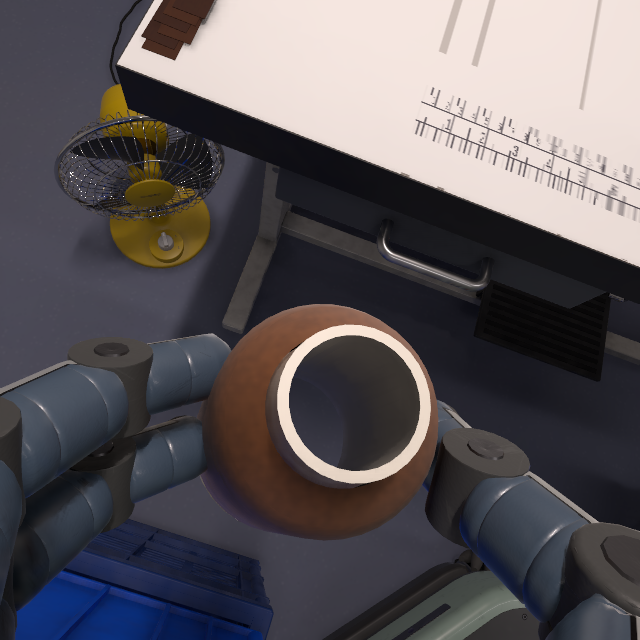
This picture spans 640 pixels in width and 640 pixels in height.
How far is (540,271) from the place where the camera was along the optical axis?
39.9 cm

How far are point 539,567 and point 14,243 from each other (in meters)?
1.16

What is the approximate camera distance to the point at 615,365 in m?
1.17

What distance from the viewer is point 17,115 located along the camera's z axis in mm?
1084

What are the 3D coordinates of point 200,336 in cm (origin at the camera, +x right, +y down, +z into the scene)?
(-2.8, 0.4, 11.5)

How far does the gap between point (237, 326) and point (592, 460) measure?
839 mm

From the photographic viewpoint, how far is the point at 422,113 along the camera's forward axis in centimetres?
33.5

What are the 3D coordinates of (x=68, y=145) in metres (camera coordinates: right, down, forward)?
(-0.360, -0.250, 0.698)

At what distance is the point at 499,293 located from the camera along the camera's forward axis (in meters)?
1.01

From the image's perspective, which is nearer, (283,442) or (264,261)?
(283,442)

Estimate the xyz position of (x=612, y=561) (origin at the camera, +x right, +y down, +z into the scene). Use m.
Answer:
(0.045, 0.037, 0.074)

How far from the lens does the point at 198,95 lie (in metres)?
0.31

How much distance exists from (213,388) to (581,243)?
0.31 metres

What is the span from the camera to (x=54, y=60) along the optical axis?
1.14 meters

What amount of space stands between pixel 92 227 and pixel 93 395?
1.08 m

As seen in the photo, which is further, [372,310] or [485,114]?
[372,310]

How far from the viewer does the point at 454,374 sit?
109.2 centimetres

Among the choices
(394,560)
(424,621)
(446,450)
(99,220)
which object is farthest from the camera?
(99,220)

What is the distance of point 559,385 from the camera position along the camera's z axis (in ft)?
3.70

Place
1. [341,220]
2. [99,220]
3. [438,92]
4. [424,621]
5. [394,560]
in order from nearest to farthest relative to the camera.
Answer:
[438,92]
[341,220]
[424,621]
[394,560]
[99,220]

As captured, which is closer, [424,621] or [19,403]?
[19,403]

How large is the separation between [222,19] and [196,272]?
76.1cm

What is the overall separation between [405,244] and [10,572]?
15.11 inches
